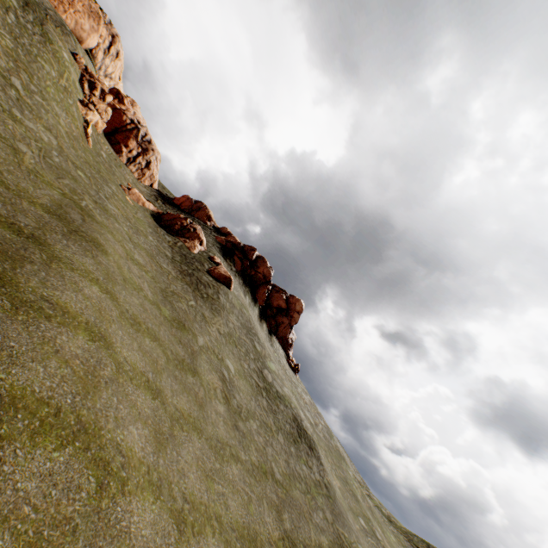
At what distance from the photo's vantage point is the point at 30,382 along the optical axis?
547cm

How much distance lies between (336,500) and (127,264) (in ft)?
68.5

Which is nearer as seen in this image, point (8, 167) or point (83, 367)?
point (83, 367)

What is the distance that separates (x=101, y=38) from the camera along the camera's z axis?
50188 millimetres

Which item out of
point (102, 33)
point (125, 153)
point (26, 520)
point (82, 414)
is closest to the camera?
point (26, 520)

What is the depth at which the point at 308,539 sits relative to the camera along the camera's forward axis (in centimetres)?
1365

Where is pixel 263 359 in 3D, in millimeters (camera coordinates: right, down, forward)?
(-1043, 8033, 25809)

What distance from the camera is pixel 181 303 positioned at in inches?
726

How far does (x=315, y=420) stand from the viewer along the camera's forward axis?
3422 cm

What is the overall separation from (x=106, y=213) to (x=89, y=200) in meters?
1.26

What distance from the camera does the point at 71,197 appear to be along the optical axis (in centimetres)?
1436

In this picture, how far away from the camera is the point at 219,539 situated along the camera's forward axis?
8.55m

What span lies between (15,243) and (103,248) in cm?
493

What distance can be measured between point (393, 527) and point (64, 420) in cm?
4819

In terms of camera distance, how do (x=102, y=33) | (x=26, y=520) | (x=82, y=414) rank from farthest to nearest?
(x=102, y=33) > (x=82, y=414) > (x=26, y=520)

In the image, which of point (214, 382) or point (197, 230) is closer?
point (214, 382)

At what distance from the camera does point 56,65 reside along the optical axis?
877 inches

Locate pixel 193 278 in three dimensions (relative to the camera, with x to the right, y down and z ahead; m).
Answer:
(-6.98, 0.42, 23.76)

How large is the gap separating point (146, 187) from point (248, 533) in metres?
38.8

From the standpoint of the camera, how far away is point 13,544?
3.88 metres

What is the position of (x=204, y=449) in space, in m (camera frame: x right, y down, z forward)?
(-2.74, 6.90, 10.85)

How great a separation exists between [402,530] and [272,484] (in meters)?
39.2
